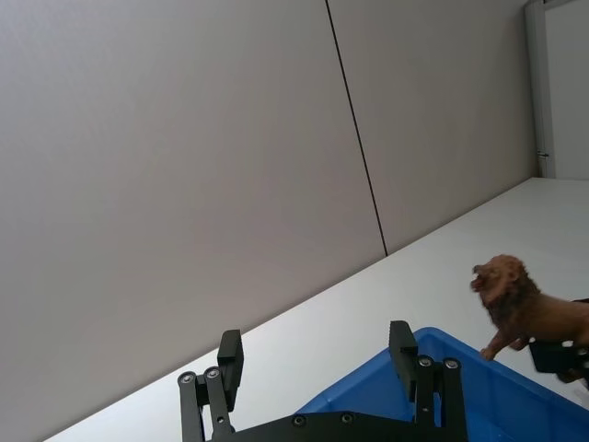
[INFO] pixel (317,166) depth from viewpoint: 55cm.
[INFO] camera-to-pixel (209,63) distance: 46cm.
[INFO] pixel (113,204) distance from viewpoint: 43cm.
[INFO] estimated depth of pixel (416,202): 65cm.
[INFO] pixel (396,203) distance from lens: 63cm.
